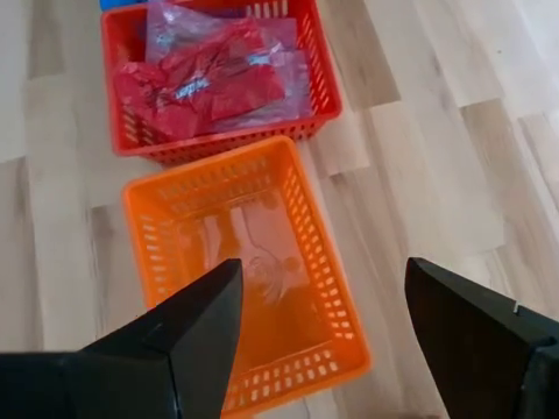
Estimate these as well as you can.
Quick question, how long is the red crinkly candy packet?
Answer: 10.3 cm.
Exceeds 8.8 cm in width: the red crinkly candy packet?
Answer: No.
